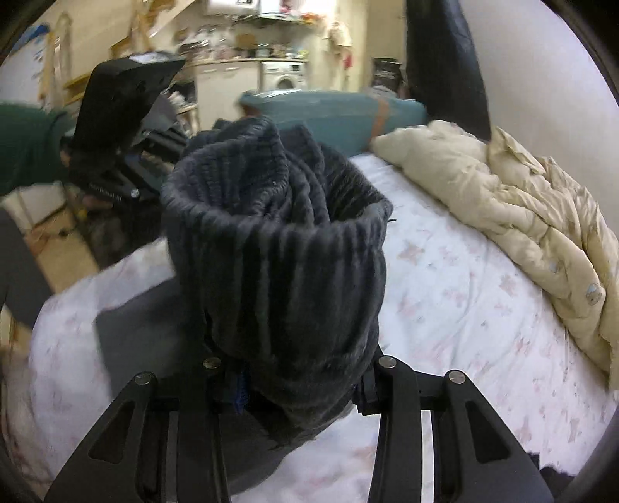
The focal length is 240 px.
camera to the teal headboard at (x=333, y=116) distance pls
50 cm
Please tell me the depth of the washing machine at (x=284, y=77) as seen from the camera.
214 cm
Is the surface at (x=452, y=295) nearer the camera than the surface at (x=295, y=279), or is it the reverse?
the surface at (x=295, y=279)
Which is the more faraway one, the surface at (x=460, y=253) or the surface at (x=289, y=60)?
the surface at (x=289, y=60)
